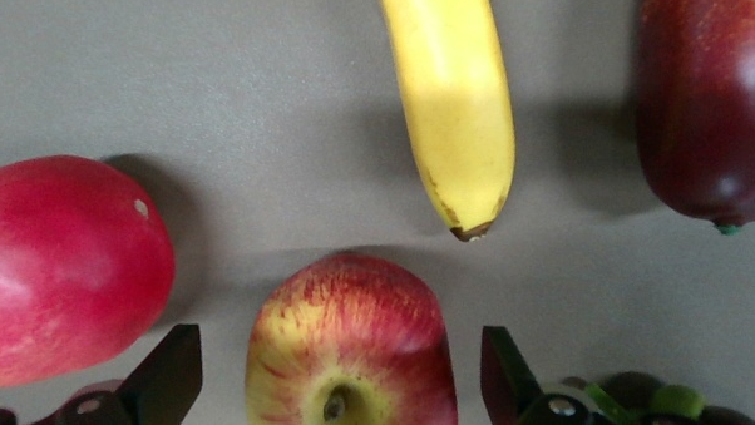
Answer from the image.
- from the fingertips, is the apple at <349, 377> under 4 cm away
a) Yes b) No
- a
